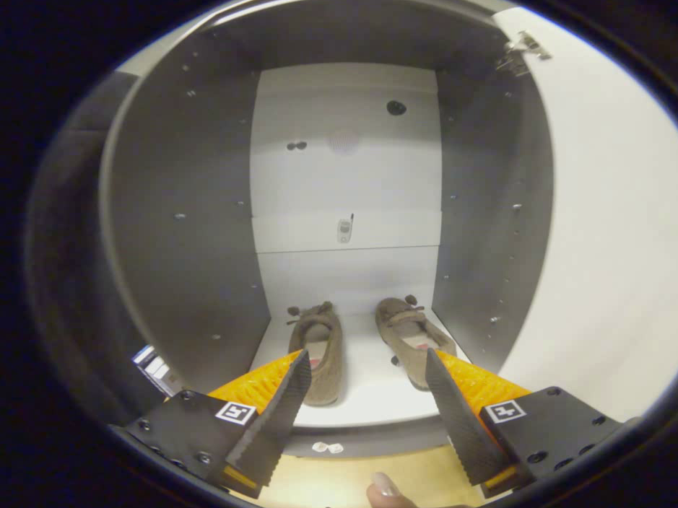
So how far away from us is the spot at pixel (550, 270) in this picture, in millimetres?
137 millimetres from the camera.
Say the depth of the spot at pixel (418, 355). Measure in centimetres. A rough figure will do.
Approximately 27 centimetres.
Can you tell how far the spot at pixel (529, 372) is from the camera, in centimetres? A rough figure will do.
Around 14 centimetres.
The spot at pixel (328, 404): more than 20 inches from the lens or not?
No
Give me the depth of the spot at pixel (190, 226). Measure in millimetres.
Estimated at 223 millimetres.
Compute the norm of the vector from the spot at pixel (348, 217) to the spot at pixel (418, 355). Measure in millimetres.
~279 millimetres
